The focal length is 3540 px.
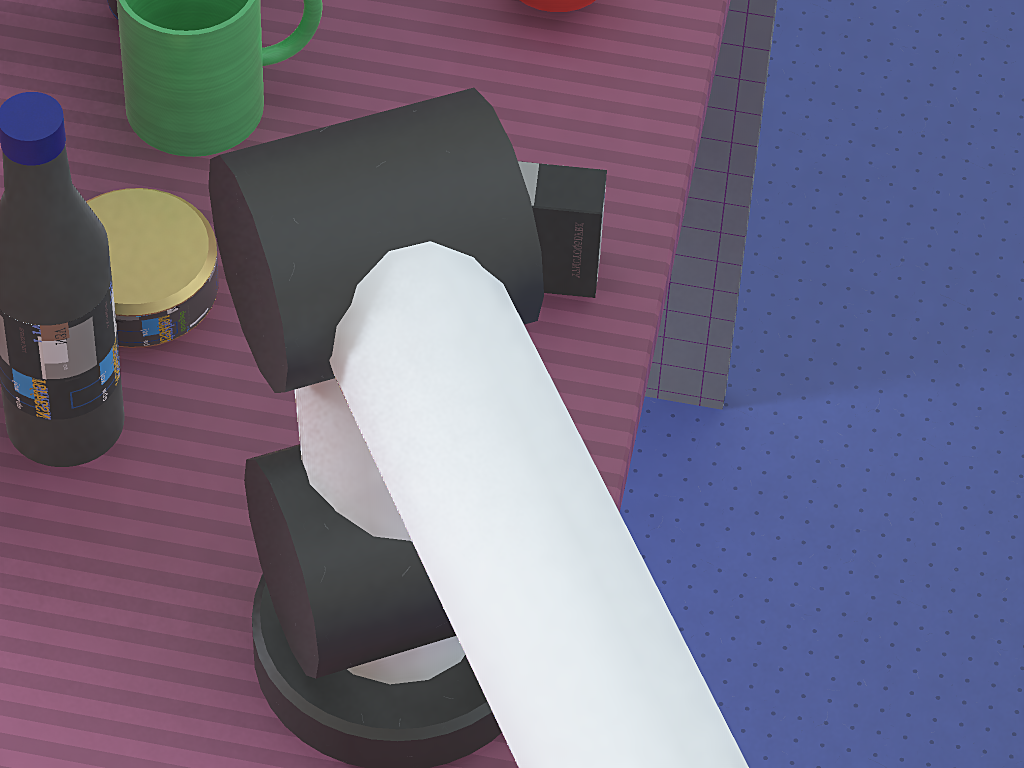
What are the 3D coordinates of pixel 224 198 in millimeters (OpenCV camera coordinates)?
(-122, -79, 1507)

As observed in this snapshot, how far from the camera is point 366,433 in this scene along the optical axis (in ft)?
4.798

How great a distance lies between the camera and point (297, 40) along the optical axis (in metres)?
1.918

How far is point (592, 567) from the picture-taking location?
139.2 centimetres

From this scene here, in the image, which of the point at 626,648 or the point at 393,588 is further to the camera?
the point at 393,588

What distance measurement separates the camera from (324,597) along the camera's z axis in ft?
5.184

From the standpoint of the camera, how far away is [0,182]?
6.209ft

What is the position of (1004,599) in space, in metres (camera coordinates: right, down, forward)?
(0.378, 0.165, 2.718)

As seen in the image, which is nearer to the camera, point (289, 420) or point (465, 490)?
point (465, 490)

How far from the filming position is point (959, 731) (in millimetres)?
2645

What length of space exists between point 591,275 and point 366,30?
0.224m

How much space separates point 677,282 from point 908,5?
1.684ft

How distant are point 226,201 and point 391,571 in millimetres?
193

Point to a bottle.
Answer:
[53,297]

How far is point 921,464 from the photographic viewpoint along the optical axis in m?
2.794

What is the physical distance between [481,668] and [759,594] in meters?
1.328

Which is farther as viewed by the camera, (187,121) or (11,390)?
(187,121)

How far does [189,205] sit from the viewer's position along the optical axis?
1.843 m
